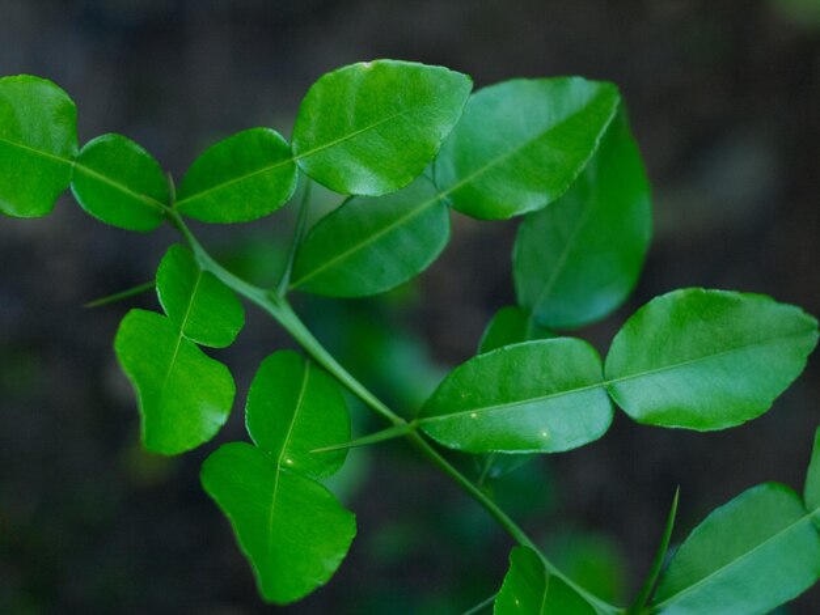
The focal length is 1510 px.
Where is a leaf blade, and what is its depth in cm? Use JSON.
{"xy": [521, 401], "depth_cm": 37.1}
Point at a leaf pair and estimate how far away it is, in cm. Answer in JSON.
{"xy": [639, 374], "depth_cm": 37.3}
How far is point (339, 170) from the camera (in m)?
0.365
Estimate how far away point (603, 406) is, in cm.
37.2
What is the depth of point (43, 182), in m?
0.356
